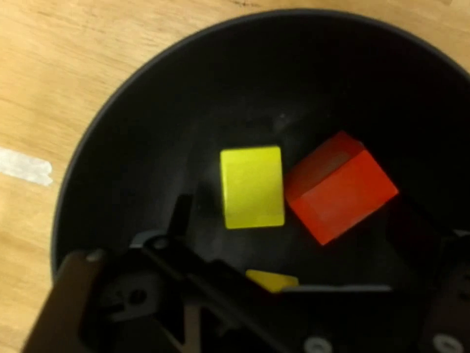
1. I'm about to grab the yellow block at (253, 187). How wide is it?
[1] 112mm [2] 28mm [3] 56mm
2
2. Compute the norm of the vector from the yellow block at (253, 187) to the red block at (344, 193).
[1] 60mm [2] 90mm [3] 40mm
3
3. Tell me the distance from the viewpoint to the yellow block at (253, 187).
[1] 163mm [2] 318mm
1
